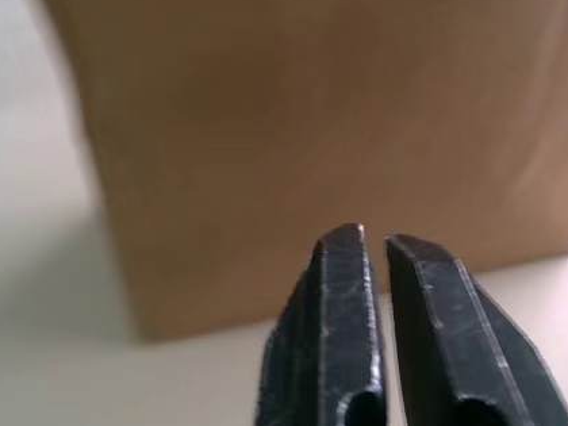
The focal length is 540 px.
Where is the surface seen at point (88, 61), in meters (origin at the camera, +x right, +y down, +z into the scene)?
(-0.050, -0.039, 0.139)

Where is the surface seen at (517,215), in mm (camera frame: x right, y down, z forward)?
(96, 1, 213)

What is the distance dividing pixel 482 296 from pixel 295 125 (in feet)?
0.300

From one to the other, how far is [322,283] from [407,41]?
0.300 ft

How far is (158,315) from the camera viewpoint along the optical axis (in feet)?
0.669

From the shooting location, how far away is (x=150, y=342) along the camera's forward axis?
213 mm

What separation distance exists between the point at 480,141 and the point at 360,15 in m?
0.072

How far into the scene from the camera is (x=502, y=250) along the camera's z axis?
0.742ft

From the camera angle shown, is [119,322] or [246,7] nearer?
[246,7]

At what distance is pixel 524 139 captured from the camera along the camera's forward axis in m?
0.186

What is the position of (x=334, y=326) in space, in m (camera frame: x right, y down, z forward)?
(0.006, 0.014, 0.066)

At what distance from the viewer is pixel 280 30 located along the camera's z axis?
137 millimetres

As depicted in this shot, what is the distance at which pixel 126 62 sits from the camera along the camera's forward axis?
13.9 centimetres

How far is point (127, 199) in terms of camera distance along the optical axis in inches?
6.20

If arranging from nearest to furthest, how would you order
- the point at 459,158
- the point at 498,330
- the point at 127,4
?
1. the point at 498,330
2. the point at 127,4
3. the point at 459,158

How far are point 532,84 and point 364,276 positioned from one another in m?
0.130

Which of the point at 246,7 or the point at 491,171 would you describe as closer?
the point at 246,7

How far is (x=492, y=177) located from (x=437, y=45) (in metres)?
0.066

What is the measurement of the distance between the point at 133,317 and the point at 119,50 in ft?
0.386

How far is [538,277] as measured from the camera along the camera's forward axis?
0.761ft

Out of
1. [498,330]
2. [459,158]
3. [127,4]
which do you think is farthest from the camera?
[459,158]

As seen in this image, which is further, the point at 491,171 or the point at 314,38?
the point at 491,171

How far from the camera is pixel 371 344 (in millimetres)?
64
